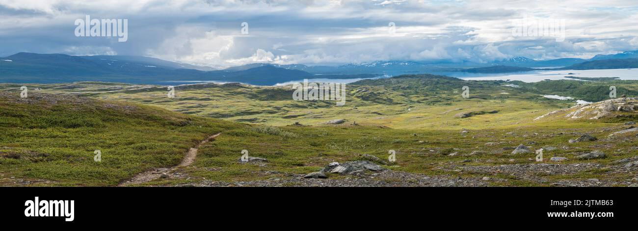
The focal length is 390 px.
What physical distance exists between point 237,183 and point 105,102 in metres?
57.9

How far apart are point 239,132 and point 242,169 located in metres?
30.4

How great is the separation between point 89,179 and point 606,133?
6668 cm

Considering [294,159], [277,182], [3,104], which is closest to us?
[277,182]

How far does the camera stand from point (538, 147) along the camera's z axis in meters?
51.1

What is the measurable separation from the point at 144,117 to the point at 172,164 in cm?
3260

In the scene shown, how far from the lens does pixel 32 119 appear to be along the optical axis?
2318 inches

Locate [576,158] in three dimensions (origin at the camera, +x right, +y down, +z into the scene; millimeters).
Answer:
(26268, 4349, 40156)

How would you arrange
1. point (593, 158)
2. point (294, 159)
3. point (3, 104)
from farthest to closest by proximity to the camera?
1. point (3, 104)
2. point (294, 159)
3. point (593, 158)

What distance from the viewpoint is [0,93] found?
73750mm

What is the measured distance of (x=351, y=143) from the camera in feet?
215

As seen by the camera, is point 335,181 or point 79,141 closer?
point 335,181

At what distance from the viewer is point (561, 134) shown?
6431 cm

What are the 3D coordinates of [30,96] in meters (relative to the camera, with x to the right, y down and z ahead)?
(-53.75, -3.57, 73.50)

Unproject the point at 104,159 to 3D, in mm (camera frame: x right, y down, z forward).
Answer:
(-22583, 4656, 41562)

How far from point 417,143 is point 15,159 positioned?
2064 inches

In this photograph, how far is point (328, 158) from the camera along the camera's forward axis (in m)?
49.3

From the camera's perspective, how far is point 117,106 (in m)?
76.1

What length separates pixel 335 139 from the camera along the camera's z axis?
230ft

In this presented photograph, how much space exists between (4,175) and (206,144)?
26.5 m

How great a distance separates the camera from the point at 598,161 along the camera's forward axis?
37562mm

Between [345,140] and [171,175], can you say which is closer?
[171,175]

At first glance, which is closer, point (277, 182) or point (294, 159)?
point (277, 182)
